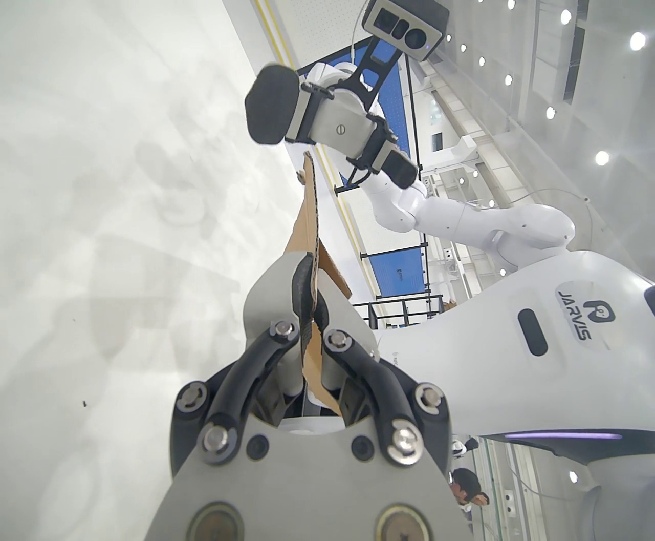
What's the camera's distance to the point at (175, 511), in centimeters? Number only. 4.5
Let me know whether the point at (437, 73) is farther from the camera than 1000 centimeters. no
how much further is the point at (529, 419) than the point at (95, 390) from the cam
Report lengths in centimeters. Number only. 12.5
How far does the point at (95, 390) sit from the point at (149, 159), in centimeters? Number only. 23.1
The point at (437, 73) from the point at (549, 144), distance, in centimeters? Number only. 332.5
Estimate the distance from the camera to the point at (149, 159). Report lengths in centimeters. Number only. 26.0
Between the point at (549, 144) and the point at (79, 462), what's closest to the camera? point at (79, 462)
